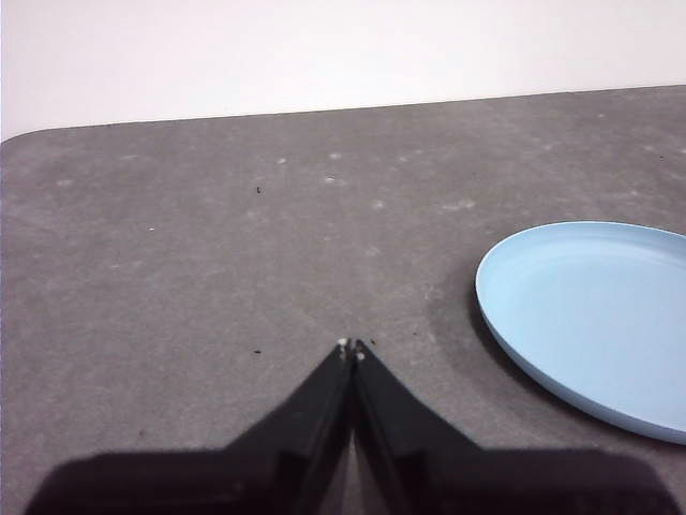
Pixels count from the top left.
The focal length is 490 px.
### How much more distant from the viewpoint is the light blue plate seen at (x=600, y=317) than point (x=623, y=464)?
26.8 cm

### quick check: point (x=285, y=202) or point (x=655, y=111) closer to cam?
point (x=285, y=202)

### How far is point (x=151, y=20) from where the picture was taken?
65.4 cm

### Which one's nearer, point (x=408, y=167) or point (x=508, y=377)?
point (x=508, y=377)

